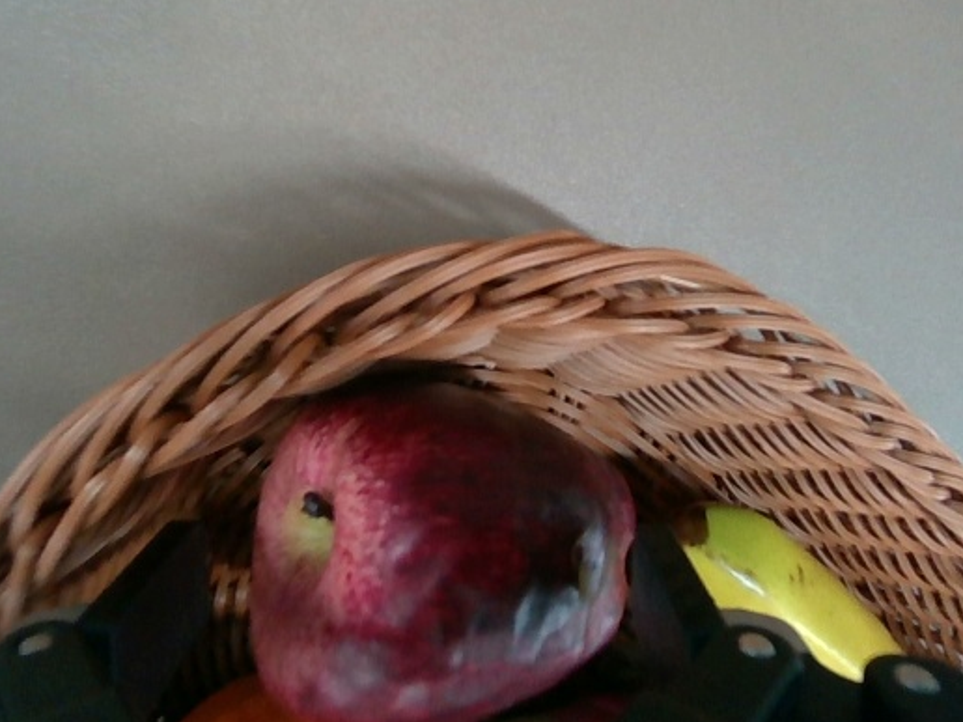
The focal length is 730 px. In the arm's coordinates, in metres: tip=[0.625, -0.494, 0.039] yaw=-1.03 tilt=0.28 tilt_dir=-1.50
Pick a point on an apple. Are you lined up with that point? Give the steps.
Apple: at (445, 540)
Where the gripper would land: (419, 565)
Offset right in the picture ≈ -0.001 m
Offset up in the picture ≈ 0.026 m
Picture right, in the arm's axes = (cos(yaw), sin(yaw)) = (cos(-1.03), sin(-1.03)) = (0.515, -0.857)
Picture up, in the arm's axes = (-sin(yaw), cos(yaw)) = (0.857, 0.515)
Move = offset right * picture right + offset up * picture up = -0.001 * (0.515, -0.857) + 0.026 * (0.857, 0.515) = (0.022, 0.014) m
Target = tip + move = (0.625, -0.494) + (0.022, 0.014) = (0.647, -0.480) m
Length of the move = sqrt(0.022^2 + 0.014^2) = 0.026 m
Lined up (within 0.02 m)? 0.026 >= 0.02, so no
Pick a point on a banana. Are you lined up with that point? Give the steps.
Banana: at (751, 564)
Where the gripper would land: (419, 565)
Offset right in the picture ≈ 0.084 m
Offset up in the picture ≈ -0.012 m
Picture right, in the arm's axes = (cos(yaw), sin(yaw)) = (cos(-1.03), sin(-1.03)) = (0.515, -0.857)
Picture up, in the arm's axes = (-sin(yaw), cos(yaw)) = (0.857, 0.515)
Move = offset right * picture right + offset up * picture up = 0.084 * (0.515, -0.857) + (-0.012) * (0.857, 0.515) = (0.033, -0.078) m
Target = tip + move = (0.625, -0.494) + (0.033, -0.078) = (0.658, -0.572) m
Length of the move = sqrt(0.033^2 + (-0.078)^2) = 0.085 m
Lined up (within 0.02 m)? 0.085 >= 0.02, so no
